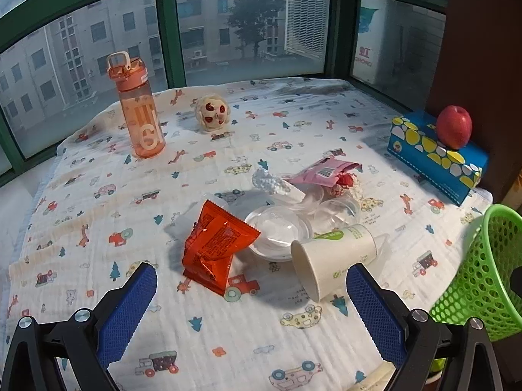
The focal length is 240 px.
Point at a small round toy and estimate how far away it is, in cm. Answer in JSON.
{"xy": [212, 113], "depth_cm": 49.4}
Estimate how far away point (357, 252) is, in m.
0.23
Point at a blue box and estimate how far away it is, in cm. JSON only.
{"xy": [438, 155], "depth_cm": 34.3}
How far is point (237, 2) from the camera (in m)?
0.52
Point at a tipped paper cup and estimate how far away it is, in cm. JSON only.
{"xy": [334, 256], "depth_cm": 22.4}
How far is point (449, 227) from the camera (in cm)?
30.2
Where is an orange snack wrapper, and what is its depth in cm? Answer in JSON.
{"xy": [218, 246], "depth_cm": 27.4}
